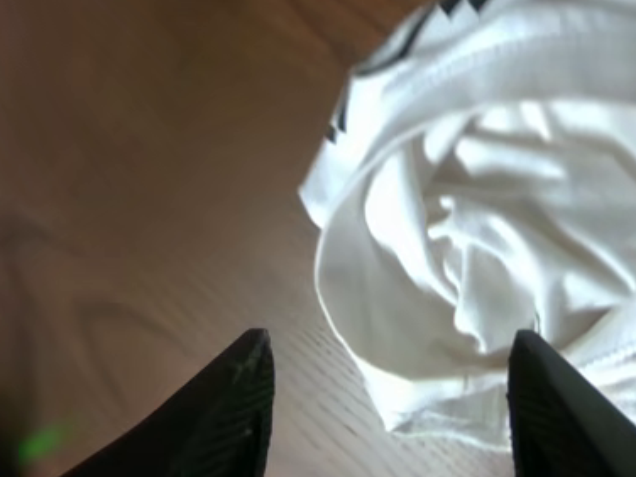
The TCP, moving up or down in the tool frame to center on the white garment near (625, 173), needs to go 7mm up.
